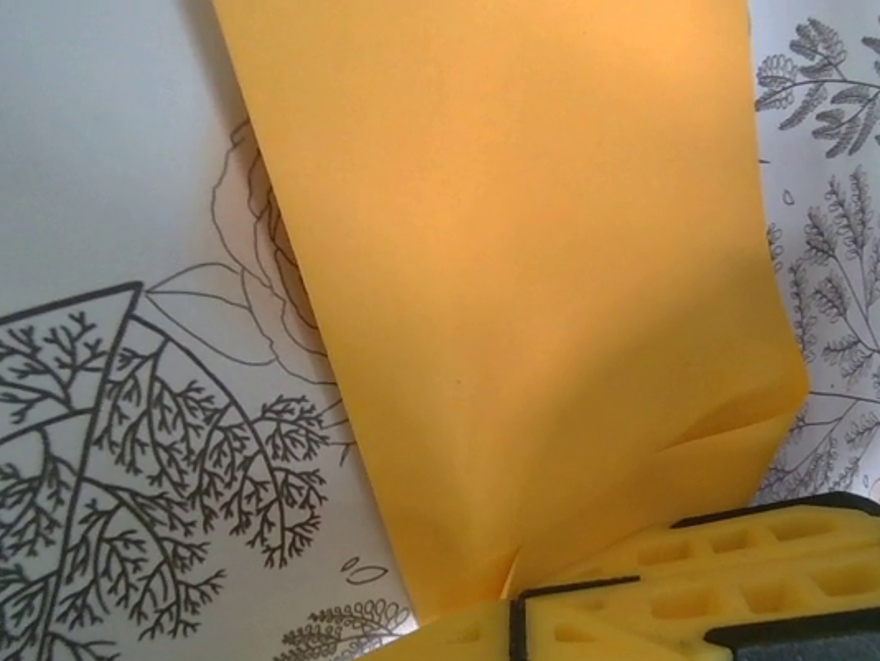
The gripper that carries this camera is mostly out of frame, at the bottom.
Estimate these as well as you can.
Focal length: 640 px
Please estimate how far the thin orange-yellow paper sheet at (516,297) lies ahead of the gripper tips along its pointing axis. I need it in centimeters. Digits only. 2.4
